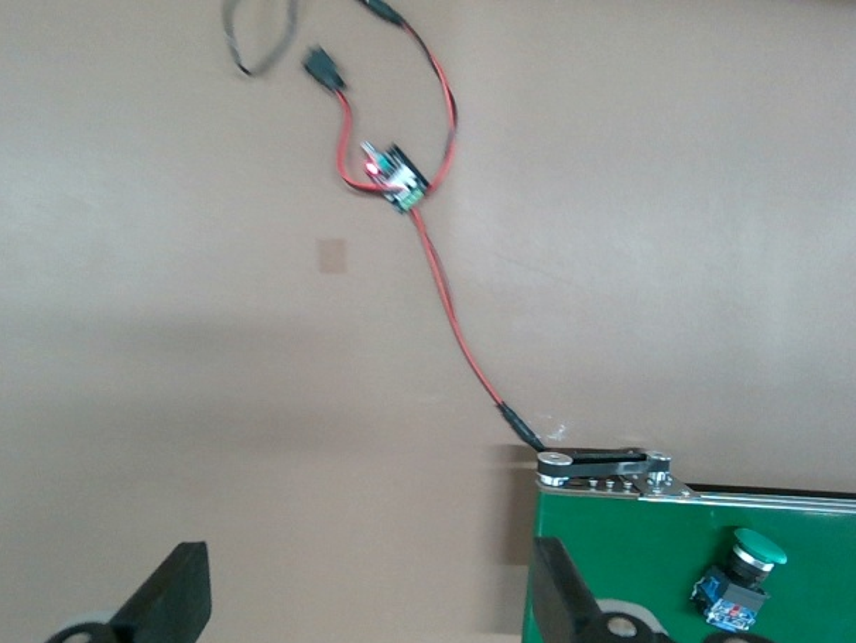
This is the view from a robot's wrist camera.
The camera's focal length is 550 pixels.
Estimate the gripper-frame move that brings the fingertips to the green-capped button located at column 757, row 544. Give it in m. Right by 0.29 m / down by 0.12 m / forward by 0.26 m
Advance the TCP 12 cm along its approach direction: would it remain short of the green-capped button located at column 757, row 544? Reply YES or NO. YES
